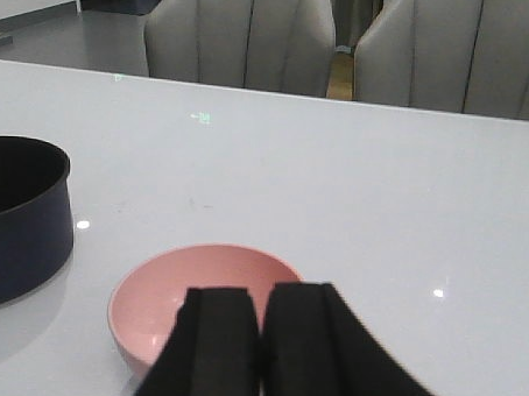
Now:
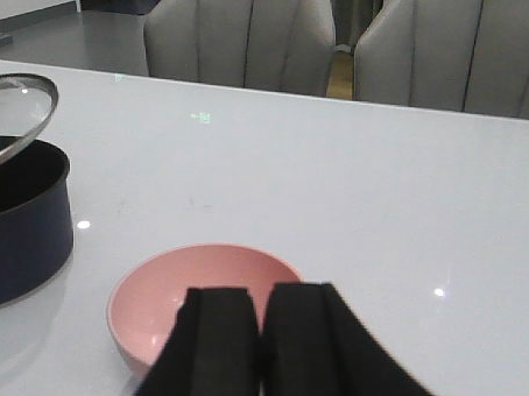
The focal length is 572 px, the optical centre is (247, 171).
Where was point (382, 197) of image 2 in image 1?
[382, 198]
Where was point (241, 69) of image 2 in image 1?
[241, 69]
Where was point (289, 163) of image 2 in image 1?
[289, 164]
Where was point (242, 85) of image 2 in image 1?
[242, 86]
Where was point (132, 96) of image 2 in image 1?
[132, 96]
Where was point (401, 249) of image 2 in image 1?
[401, 250]
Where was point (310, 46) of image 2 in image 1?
[310, 46]
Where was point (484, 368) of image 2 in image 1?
[483, 369]
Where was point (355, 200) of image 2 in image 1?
[355, 201]
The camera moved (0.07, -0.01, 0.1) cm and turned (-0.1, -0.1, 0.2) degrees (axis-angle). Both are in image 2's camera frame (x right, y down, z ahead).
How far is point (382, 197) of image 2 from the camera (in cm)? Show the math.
In image 1: (382, 198)
Lens distortion: small
Without the rotation = (382, 198) rotated by (0.1, 0.1, -0.2) degrees = (383, 197)
Disparity in x = 383 - 382 = 1 px, too small to triangulate
Estimated depth: about 64.0 cm
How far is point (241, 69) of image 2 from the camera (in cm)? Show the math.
In image 1: (241, 69)
Lens distortion: small
Without the rotation = (241, 69) rotated by (0.1, 0.1, -0.2) degrees = (242, 68)
Disparity in x = 242 - 241 = 1 px, too small to triangulate
Estimated depth: about 147.6 cm
